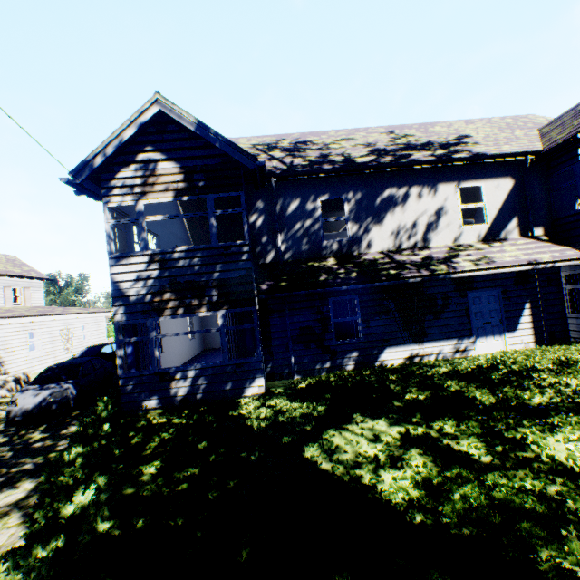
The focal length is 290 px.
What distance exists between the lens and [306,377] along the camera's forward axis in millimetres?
9867

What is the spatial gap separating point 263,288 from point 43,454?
6.92m

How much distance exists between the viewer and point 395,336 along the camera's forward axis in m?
10.0

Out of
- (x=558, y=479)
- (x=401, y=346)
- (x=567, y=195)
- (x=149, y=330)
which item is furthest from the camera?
(x=567, y=195)

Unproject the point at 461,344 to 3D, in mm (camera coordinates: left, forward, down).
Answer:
(-6001, 10133, 1916)

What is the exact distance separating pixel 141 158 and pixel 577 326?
15364 millimetres

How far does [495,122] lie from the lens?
14.9 metres

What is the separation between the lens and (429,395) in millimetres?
7145

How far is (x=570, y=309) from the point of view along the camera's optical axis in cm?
1029

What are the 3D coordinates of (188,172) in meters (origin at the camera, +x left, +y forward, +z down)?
(3.07, 8.73, -3.53)

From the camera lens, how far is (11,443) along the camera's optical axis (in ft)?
26.8

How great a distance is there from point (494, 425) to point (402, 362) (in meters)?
4.40

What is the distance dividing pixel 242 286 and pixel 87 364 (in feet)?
27.3

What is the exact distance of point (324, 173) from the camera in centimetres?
976

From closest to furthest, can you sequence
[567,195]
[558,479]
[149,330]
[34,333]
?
[558,479] → [149,330] → [567,195] → [34,333]

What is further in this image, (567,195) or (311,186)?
(567,195)

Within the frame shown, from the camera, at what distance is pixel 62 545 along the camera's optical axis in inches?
147

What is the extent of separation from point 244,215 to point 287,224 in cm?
176

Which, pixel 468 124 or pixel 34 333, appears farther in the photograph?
pixel 34 333

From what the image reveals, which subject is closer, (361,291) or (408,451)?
(408,451)

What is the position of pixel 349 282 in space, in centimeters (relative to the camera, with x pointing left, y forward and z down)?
(-179, 875, -23)

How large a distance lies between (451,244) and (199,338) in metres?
15.0

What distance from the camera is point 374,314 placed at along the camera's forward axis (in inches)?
394
